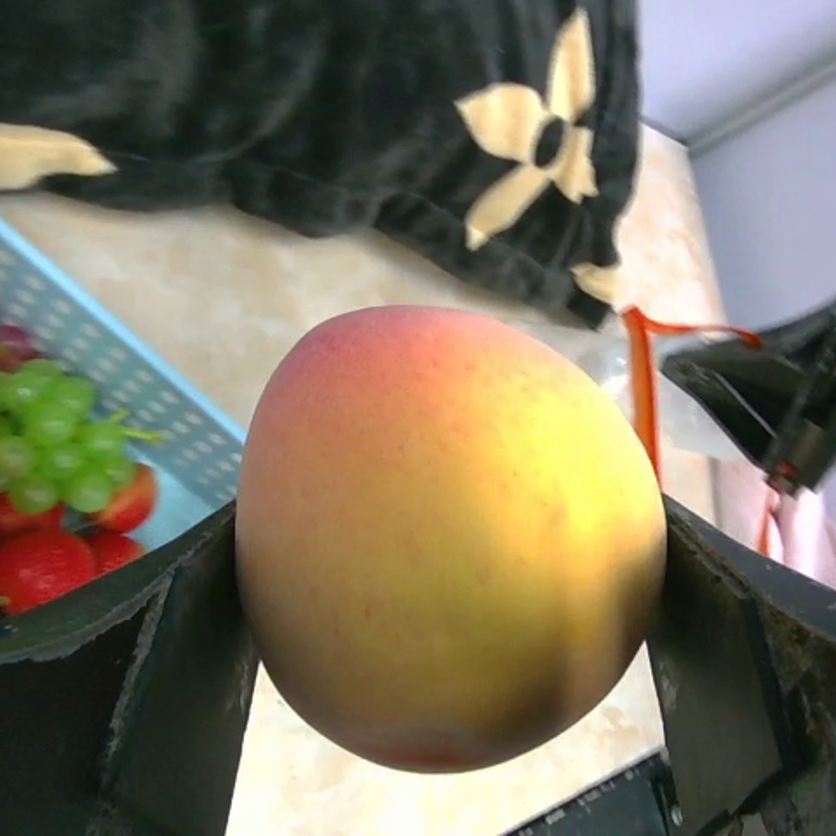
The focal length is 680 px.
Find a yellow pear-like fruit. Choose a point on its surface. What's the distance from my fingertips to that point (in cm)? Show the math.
Where the fingertips would meet: pixel (457, 506), depth ≈ 14.9 cm
Yellow pear-like fruit: pixel (450, 532), depth ≈ 9.2 cm
Ahead = object depth − fingertip depth = 9.2 − 14.9 = -5.7 cm
Right of the fingertips ≈ -0.1 cm
Down from the fingertips ≈ -0.4 cm
Straight-line distance = √(ahead² + right² + down²) = √((-5.7)² + (-0.1)² + (-0.4)²) = 5.7 cm
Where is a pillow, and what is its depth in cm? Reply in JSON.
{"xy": [465, 129], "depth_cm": 41.3}
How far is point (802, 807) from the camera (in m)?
0.074
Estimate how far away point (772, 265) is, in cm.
91.2
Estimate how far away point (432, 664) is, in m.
0.091
